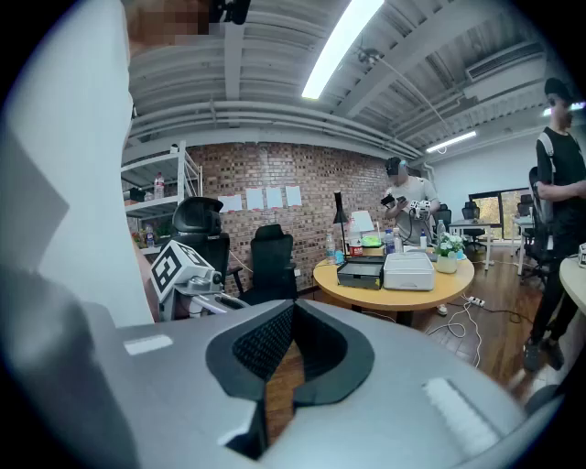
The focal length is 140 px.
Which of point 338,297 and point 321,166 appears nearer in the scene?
point 338,297

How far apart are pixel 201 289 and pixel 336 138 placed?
2.931m

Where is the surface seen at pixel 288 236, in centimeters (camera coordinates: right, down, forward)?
(-7.1, 4.3, 155.8)

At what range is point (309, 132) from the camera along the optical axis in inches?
81.72

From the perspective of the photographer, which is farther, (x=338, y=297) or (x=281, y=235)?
(x=281, y=235)

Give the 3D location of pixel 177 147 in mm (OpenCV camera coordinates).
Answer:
(-1128, -815, 960)

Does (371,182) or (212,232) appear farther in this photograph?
(371,182)

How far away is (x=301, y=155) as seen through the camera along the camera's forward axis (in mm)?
2062

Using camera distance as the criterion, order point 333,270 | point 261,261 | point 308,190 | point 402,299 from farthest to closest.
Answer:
point 308,190, point 261,261, point 333,270, point 402,299

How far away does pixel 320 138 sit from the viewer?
2.146 metres

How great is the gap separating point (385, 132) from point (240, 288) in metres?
3.912

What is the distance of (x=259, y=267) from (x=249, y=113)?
6.400ft

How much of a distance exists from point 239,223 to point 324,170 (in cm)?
160.5

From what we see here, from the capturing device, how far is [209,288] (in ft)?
0.591

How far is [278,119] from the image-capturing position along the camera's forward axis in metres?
1.609

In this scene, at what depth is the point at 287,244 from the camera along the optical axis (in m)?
1.533

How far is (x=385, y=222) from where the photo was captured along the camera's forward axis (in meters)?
2.667

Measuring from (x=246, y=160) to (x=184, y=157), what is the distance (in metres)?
0.921

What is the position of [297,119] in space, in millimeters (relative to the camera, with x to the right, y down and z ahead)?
(27, -1592, 1624)

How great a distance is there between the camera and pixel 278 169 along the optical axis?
1939 mm

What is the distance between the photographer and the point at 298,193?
2035 millimetres

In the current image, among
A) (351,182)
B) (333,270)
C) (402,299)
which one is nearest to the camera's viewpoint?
(402,299)

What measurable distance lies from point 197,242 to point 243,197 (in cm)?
133.2
